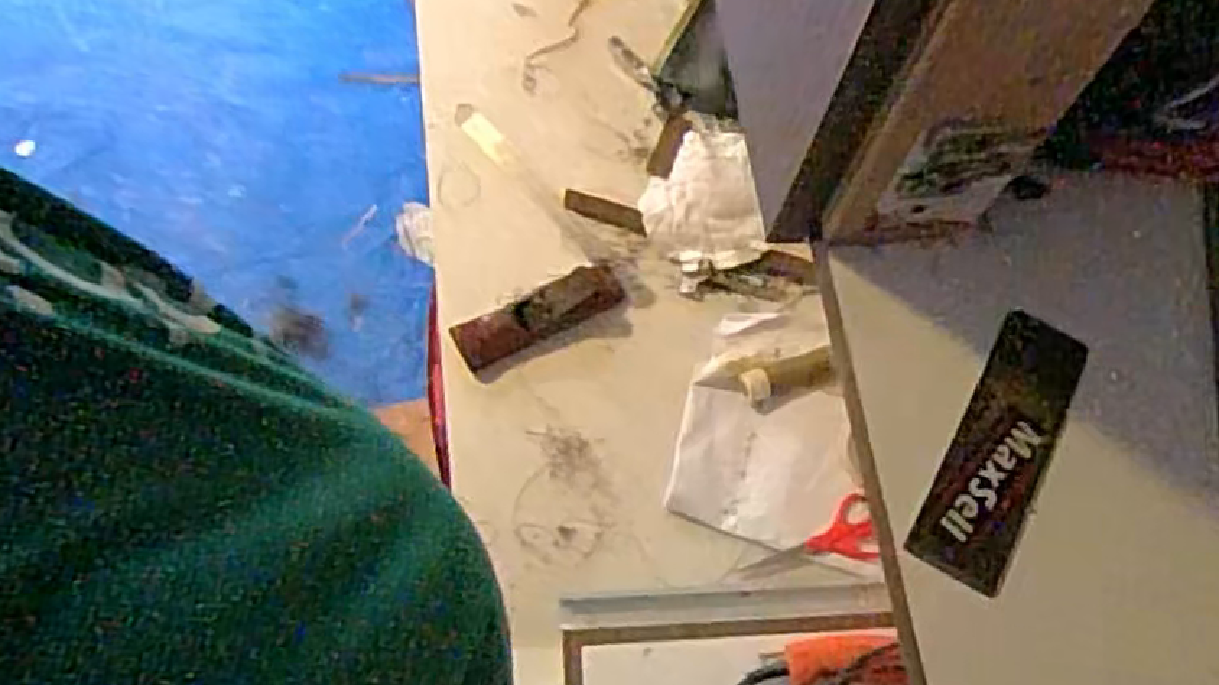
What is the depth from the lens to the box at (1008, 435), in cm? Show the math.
Opposite edges: (1057, 328), (948, 575)
Real size parallel to the image plane ≈ 12.3 cm
Apparent size = √((1057 − 948)² + (575 − 328)²) = 270 px
Focal length ≈ 1030 px
Depth = focal length × real size ÷ apparent size = 1030 × 12.3 ÷ 270 = 46.9 cm
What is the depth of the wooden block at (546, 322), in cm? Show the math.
Opposite edges: (458, 353), (617, 277)
Real size parallel to the image plane ≈ 19.0 cm
Apparent size = √((617 − 458)² + (353 − 277)²) = 176 px
Depth = focal length × real size ÷ apparent size = 1030 × 19.0 ÷ 176 = 111.2 cm
